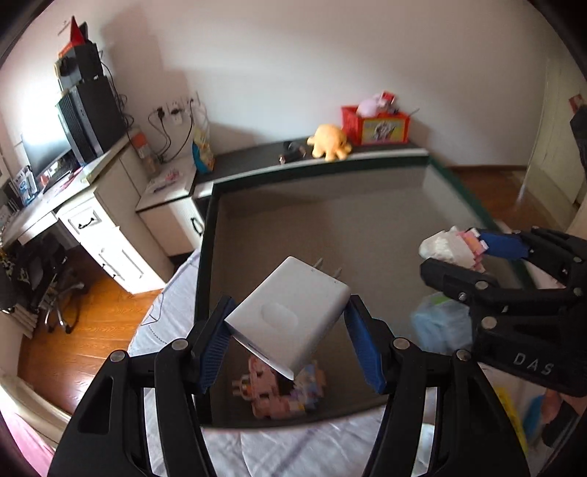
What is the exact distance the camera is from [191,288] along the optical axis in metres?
0.21

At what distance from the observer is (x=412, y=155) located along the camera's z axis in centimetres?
24.0

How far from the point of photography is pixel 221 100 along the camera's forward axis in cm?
92.3

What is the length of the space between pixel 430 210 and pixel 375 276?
0.13 metres

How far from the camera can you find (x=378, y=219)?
0.798ft

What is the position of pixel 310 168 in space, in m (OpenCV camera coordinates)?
(0.024, -0.080, 0.241)

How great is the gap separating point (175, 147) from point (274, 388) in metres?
1.23

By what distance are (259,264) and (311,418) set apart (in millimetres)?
148

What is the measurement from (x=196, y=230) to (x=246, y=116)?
2.055ft

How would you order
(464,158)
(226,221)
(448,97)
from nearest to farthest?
(226,221)
(448,97)
(464,158)

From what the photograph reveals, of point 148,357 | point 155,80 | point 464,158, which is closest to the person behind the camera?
point 148,357

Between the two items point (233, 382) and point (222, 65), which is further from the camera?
point (222, 65)

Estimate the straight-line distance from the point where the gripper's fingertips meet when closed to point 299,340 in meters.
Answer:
0.05

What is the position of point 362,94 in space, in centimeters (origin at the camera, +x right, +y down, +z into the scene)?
(40.6, -80.8, 100.0)

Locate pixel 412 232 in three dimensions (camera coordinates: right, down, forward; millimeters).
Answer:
(138, -11, 225)

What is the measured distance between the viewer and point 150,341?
0.576ft

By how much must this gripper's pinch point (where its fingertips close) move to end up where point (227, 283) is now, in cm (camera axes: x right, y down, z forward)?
(-5.3, 0.2, 6.1)

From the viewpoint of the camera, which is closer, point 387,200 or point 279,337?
point 279,337

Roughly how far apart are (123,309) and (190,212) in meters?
0.74

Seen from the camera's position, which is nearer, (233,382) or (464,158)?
(233,382)

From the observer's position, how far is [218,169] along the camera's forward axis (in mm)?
1012

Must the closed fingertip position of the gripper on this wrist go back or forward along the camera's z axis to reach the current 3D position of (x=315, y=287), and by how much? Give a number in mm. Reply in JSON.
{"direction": "back", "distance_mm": 33}

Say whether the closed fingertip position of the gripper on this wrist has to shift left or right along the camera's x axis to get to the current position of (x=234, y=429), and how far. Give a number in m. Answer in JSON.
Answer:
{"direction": "left", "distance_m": 0.029}

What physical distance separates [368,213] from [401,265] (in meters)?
0.08

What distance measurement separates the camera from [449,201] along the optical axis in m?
0.22

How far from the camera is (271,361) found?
7.6 cm

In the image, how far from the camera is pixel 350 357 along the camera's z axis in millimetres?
151
